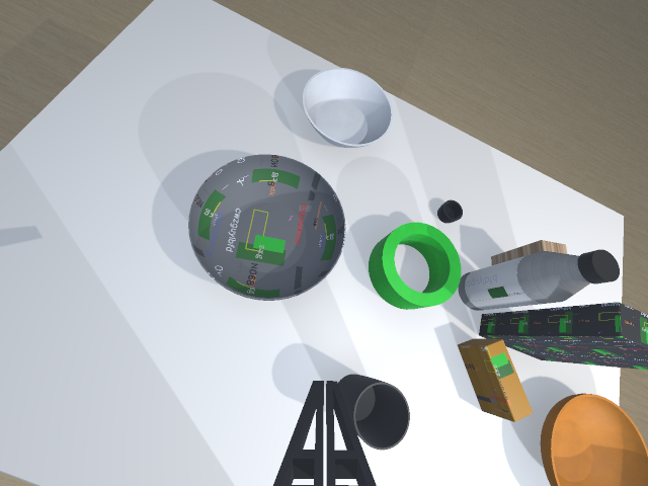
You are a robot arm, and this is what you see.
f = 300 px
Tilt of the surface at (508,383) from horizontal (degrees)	0
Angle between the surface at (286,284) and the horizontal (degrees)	39
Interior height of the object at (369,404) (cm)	7.8
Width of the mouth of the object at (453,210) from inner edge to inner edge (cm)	2.8
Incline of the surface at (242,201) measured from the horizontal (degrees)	30
